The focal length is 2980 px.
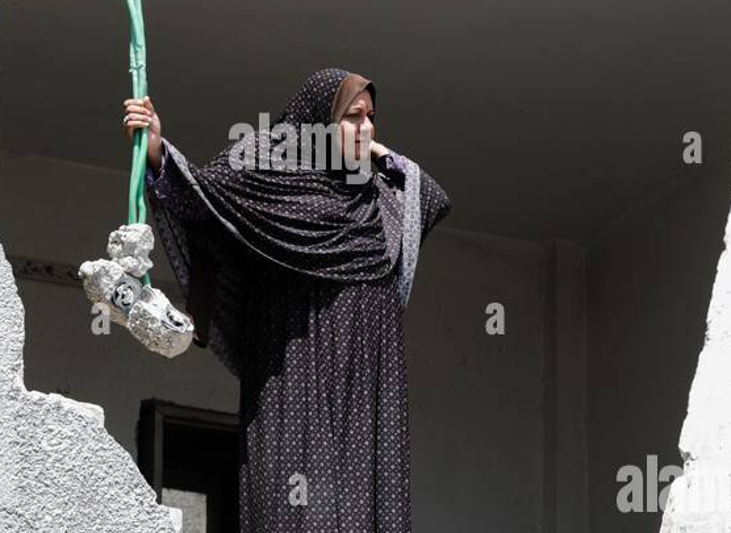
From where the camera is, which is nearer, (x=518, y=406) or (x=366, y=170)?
(x=366, y=170)

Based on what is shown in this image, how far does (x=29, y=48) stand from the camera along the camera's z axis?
10106 mm

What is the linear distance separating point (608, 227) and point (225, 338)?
3.72 metres

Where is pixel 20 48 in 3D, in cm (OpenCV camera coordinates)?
(-118, -74, 1010)

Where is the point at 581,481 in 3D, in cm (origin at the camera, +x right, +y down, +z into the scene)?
(82, 81, 1129)

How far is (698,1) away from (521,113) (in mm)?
1028

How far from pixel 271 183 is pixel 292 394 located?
567mm

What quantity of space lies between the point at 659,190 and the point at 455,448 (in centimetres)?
124

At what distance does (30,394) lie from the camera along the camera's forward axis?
23.6 ft

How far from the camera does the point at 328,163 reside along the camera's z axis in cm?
811

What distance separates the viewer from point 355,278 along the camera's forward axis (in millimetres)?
8042

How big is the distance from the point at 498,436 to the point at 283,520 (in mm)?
3656

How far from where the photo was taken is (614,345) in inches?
445

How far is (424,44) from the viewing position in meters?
10.3

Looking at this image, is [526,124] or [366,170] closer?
[366,170]

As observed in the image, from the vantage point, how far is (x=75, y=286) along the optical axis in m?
10.7

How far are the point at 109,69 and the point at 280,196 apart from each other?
242 cm

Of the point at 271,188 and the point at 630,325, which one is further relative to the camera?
the point at 630,325

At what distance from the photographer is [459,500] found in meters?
11.2

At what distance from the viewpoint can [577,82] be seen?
1047cm

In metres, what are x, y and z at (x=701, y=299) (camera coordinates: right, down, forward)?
(1.21, 0.12, 10.79)
